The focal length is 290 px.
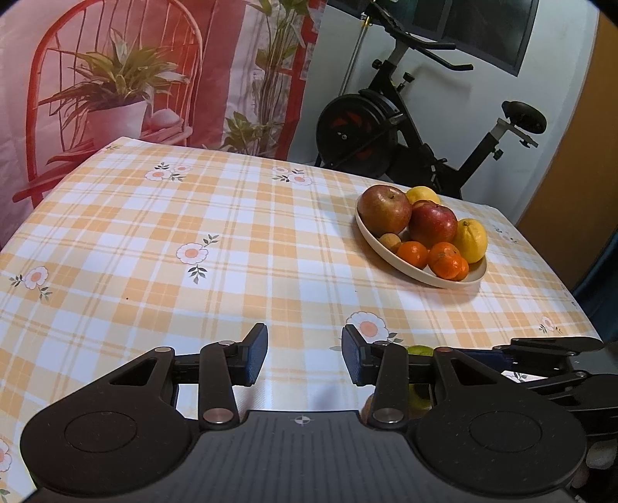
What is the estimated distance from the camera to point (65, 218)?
0.250m

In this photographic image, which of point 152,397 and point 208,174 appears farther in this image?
point 208,174

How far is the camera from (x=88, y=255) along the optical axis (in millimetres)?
225

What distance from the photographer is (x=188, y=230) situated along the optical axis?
0.944 ft

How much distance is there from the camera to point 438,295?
30.1 cm

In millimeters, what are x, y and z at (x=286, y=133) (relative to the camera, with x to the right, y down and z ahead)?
(-60, -478, 997)

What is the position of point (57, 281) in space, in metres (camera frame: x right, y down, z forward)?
(-0.225, 0.017, 0.193)

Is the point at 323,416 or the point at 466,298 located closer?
the point at 323,416

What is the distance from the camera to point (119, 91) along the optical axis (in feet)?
1.323

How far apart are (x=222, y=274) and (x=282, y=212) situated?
0.425ft

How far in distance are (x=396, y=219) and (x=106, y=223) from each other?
328 millimetres

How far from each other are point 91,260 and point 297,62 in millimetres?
910

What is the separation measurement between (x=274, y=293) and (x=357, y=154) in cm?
130.2

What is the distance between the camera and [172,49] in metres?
0.440

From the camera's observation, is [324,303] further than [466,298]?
No

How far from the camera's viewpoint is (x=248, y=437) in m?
0.053

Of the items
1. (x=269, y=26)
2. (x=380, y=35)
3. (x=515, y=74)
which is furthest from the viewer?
(x=380, y=35)

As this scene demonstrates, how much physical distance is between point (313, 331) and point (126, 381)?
172 millimetres

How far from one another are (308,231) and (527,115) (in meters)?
1.041

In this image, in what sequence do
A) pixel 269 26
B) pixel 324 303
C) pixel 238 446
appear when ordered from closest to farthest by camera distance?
pixel 238 446 → pixel 324 303 → pixel 269 26

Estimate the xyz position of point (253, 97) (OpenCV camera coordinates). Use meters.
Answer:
(-0.148, -0.491, 0.755)

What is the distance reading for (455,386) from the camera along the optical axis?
0.066 metres

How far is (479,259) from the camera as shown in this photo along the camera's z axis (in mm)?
330
